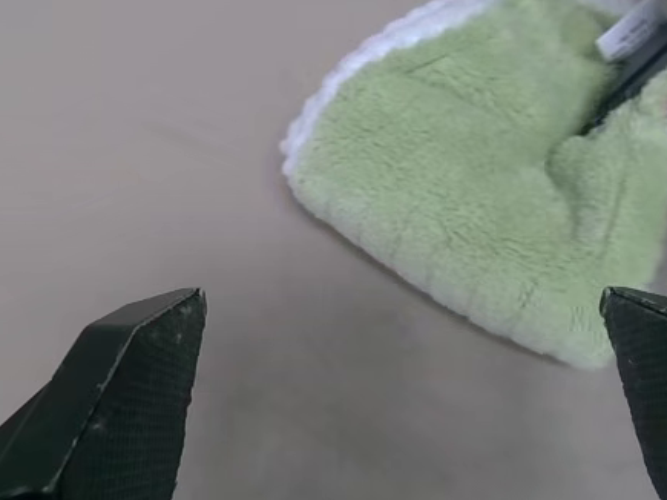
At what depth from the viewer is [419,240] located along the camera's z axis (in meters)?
0.174

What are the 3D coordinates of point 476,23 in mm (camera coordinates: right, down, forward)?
(48, -77, 204)

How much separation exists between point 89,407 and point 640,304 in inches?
3.08

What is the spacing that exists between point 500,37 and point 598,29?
0.039m

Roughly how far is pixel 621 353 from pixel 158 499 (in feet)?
0.247

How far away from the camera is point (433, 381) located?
174mm

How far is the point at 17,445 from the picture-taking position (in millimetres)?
61

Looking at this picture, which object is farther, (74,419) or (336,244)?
(336,244)

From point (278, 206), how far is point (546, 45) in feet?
0.354

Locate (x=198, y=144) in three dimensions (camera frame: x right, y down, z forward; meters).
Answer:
(-0.046, -0.036, 0.210)

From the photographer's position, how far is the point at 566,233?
0.174 m

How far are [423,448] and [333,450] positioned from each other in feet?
0.080

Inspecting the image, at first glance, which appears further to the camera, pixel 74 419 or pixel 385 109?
pixel 385 109

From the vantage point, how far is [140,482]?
74 millimetres

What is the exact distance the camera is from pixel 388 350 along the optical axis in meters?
0.180

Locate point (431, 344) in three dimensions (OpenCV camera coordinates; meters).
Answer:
(0.030, 0.028, 0.181)

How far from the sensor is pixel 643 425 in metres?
0.089

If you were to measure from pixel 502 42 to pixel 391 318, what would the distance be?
0.330ft

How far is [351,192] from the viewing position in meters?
0.180

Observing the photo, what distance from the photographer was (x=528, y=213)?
0.176 metres

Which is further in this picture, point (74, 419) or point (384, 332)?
point (384, 332)
